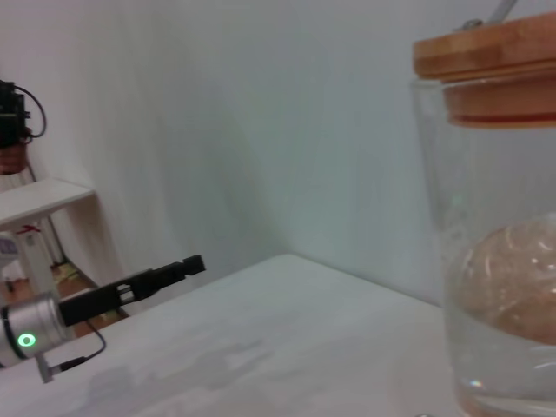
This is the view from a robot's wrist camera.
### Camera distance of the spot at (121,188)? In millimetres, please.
1680 mm, roughly.

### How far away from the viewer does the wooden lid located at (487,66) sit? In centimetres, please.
It's roughly 17.6 cm from the lens.

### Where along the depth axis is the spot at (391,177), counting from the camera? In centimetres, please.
Estimated at 66.9 cm.

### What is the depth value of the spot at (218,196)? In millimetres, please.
Roughly 1109 mm from the viewpoint.

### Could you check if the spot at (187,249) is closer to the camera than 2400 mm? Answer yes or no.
yes

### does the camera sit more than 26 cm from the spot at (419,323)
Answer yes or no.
yes

